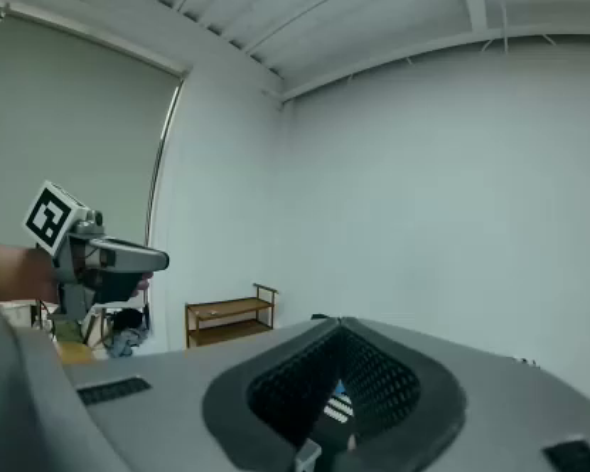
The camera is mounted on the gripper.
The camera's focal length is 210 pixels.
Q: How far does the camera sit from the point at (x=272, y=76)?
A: About 1965mm
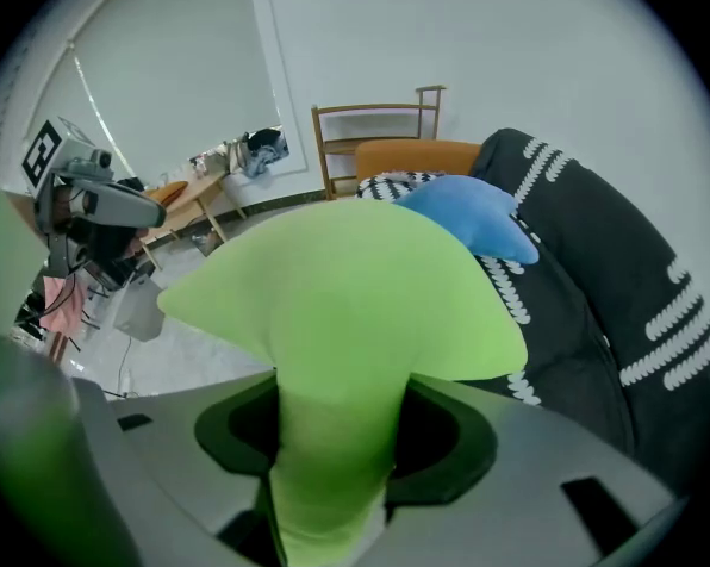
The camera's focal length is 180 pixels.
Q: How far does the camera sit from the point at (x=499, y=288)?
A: About 343mm
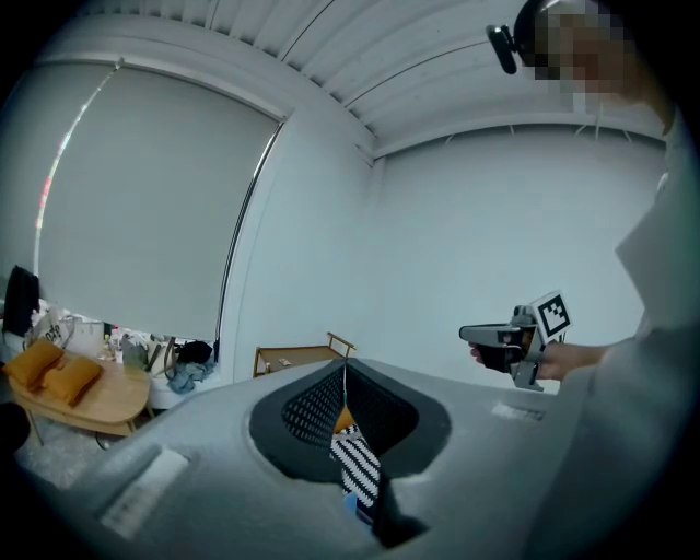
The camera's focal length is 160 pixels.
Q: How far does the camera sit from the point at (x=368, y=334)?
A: About 1416mm
